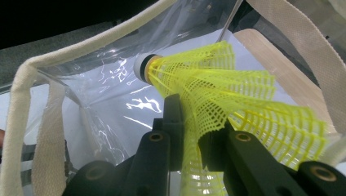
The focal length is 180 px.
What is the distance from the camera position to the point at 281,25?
0.191 m

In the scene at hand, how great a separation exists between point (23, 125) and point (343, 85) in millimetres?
235

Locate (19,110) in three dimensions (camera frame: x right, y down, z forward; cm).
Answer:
(-7.7, 0.6, 8.9)

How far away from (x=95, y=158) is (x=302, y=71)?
1.483ft

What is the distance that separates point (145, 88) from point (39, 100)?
0.172 m

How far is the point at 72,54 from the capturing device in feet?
0.271

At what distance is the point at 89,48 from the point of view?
90 millimetres

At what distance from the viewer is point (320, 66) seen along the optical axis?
166 millimetres

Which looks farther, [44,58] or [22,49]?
[22,49]

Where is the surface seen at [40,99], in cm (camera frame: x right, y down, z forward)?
(-21.6, 0.3, 28.7)

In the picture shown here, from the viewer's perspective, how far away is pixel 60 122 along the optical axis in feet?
0.463

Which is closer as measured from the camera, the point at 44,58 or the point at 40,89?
the point at 44,58

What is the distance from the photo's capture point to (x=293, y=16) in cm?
17.9

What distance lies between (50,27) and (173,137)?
112.4 cm

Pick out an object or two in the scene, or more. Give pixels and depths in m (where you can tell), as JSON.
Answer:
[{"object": "bag", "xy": [106, 91], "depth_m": 0.306}, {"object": "shuttlecock", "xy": [212, 77]}]

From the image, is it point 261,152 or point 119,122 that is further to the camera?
point 119,122

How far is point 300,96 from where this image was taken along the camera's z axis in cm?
35.6

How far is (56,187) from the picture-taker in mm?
119
